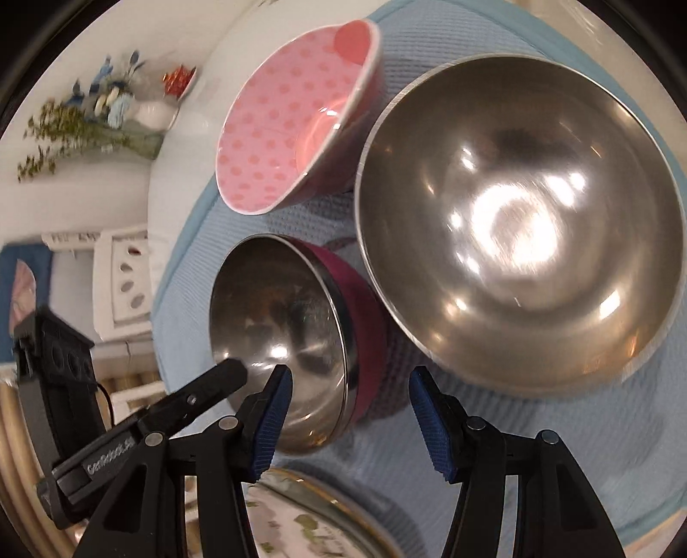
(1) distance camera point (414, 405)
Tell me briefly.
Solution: The camera is separated from point (414, 405) by 10 cm.
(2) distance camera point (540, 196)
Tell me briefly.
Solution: The camera is separated from point (540, 196) by 9 cm.
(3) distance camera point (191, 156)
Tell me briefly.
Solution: The camera is separated from point (191, 156) by 34 cm.
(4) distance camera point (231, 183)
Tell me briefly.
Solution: The camera is separated from point (231, 183) by 15 cm.
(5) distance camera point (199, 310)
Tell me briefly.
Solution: The camera is separated from point (199, 310) by 29 cm.
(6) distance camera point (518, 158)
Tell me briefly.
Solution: The camera is separated from point (518, 158) by 9 cm.
